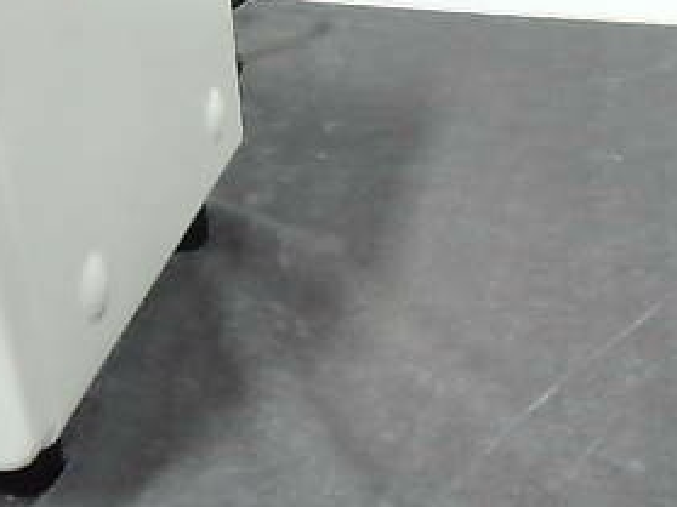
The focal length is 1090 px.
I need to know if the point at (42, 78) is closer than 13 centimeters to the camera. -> no
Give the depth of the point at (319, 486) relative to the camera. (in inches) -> 12.1 inches
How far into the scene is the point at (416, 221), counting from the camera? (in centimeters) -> 44.6 centimeters
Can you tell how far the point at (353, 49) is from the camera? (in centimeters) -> 63.1 centimeters
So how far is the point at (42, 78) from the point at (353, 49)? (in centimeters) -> 38.1 centimeters
